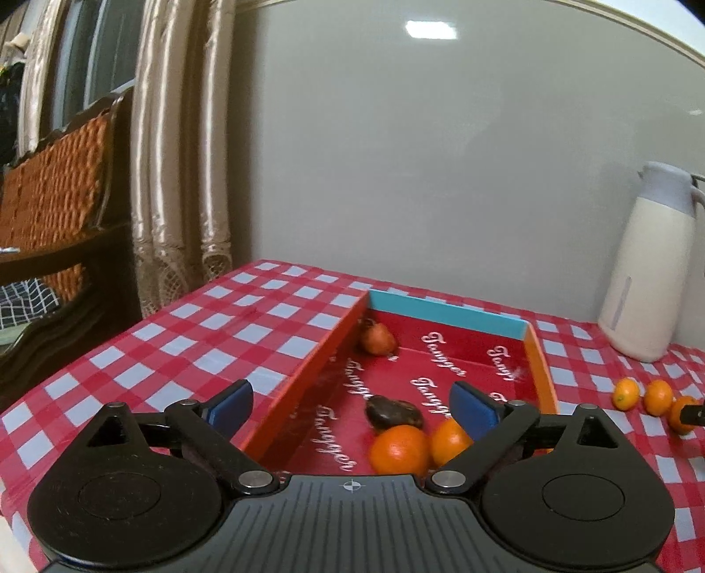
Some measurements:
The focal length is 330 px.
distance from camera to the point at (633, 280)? Around 30.7 cm.
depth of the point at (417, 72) Around 41.5 cm.
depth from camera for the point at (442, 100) Around 42.2 cm.
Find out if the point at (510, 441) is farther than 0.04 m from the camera Yes.
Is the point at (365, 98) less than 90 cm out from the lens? Yes.
